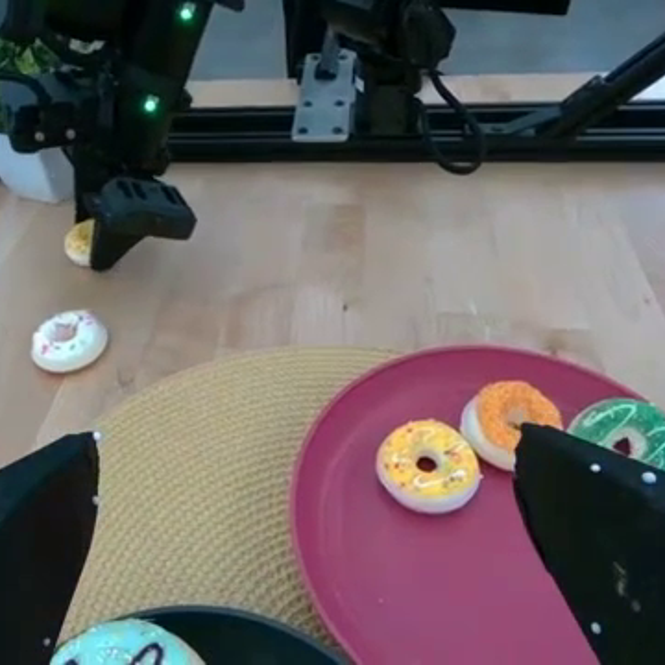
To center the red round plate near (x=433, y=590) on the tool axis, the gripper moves 7 cm right and 14 cm down.
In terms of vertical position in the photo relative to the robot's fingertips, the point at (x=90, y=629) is further down.
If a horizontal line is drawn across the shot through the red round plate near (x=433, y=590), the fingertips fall above it.
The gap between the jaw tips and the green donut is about 25 cm.
